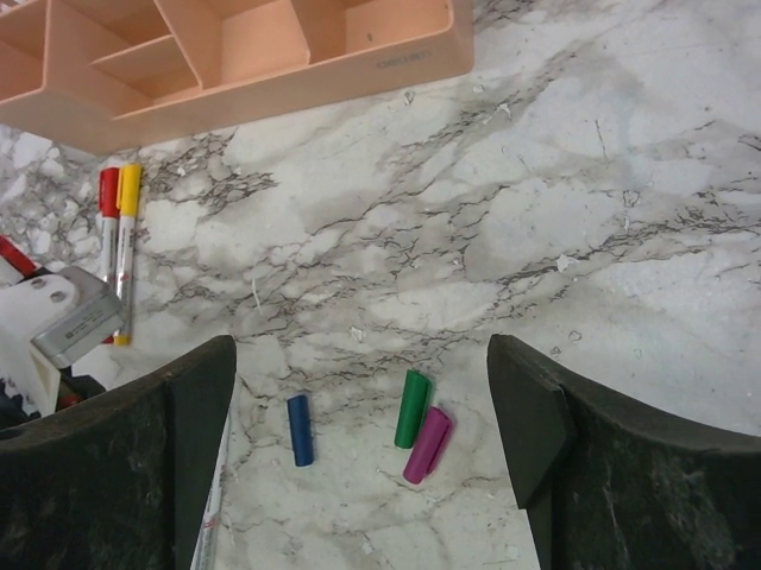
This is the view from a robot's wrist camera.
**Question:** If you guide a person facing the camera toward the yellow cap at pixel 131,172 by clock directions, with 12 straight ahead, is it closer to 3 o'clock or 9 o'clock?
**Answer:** 3 o'clock

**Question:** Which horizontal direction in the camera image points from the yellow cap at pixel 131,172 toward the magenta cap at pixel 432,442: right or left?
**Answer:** right

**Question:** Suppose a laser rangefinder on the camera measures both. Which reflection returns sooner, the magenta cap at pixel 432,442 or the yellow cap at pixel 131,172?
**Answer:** the magenta cap

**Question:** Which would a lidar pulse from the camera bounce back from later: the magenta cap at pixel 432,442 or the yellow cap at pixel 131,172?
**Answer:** the yellow cap

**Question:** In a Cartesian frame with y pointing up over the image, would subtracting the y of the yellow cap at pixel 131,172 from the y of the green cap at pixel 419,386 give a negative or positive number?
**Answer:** negative

